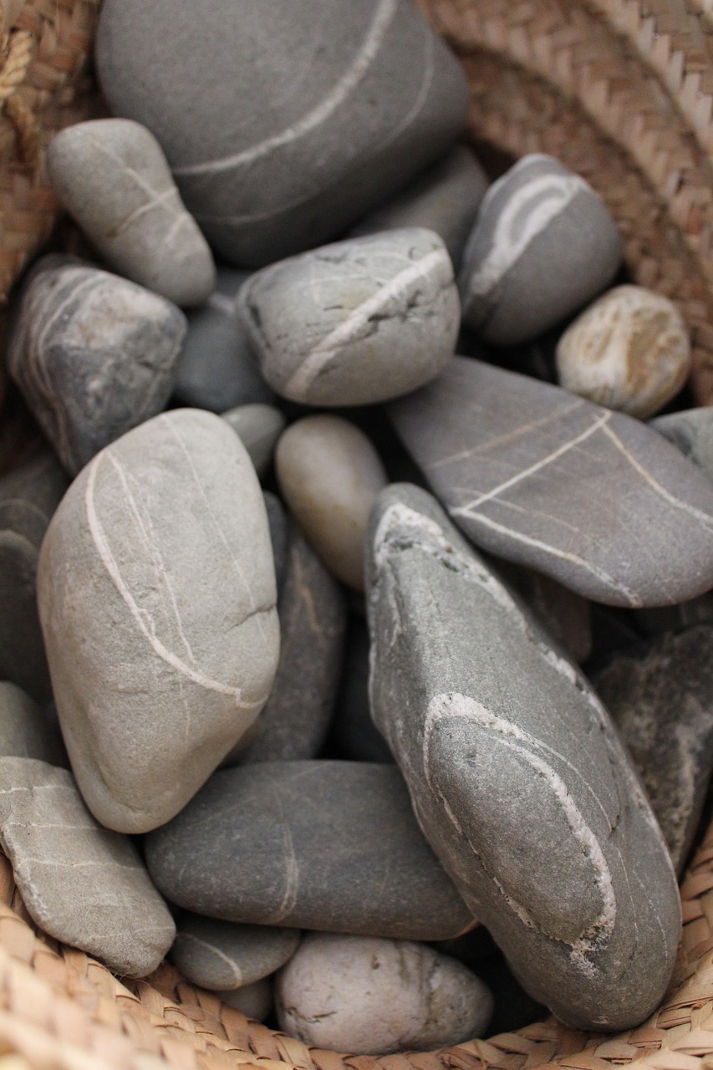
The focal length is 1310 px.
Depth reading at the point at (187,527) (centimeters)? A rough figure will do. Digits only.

28

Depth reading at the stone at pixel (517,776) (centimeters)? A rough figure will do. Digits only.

25

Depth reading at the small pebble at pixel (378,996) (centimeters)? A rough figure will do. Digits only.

28

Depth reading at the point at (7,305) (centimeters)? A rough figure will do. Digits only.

33

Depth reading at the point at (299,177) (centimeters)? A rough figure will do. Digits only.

32

